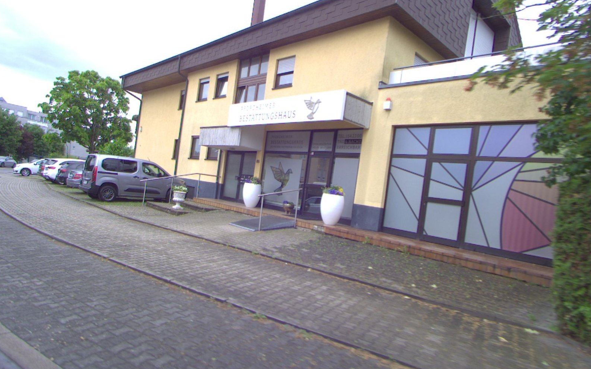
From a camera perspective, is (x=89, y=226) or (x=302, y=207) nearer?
(x=89, y=226)

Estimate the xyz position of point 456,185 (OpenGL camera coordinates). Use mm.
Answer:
(3877, -18, -9144)

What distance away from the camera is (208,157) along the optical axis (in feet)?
56.4

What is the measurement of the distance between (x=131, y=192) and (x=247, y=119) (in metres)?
5.90

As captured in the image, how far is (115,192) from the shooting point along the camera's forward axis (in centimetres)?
1428

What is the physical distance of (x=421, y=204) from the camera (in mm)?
9707

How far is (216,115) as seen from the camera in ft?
55.4

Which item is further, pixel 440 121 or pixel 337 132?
pixel 337 132

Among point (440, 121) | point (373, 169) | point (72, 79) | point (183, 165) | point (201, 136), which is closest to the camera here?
point (440, 121)

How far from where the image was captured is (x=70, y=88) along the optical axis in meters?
33.0

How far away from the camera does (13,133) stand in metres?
54.4

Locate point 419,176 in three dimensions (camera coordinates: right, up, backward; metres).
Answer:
(3.23, 0.20, -9.84)

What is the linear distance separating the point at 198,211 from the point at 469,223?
28.3 feet

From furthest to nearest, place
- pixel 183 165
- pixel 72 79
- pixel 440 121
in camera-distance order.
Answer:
pixel 72 79
pixel 183 165
pixel 440 121

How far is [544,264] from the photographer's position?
7.75 m

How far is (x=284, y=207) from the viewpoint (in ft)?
41.0

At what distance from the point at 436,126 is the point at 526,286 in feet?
14.4

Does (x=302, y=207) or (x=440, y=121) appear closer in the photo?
(x=440, y=121)

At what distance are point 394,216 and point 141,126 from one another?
67.9ft

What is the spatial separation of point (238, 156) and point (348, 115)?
7476 mm

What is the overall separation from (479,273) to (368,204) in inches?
155

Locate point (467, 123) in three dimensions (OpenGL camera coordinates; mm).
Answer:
(4082, 1392, -9067)

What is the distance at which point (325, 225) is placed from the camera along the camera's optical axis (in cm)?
1055
